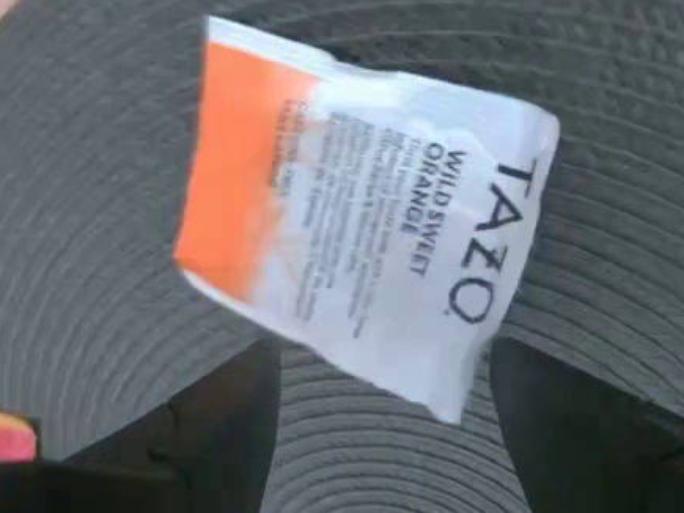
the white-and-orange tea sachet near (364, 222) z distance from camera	4.1 inches.
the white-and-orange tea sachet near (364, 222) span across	3.0 inches.
